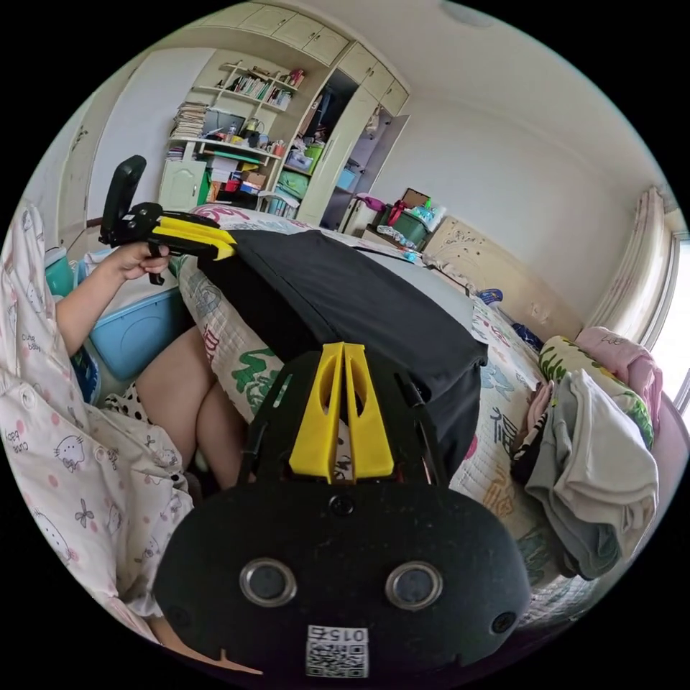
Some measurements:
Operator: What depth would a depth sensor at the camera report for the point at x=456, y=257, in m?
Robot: about 2.54 metres
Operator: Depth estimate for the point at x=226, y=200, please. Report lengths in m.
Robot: about 2.22 metres
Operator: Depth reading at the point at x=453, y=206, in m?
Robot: about 2.39 metres
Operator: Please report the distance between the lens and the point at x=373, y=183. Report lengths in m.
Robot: about 2.86 metres
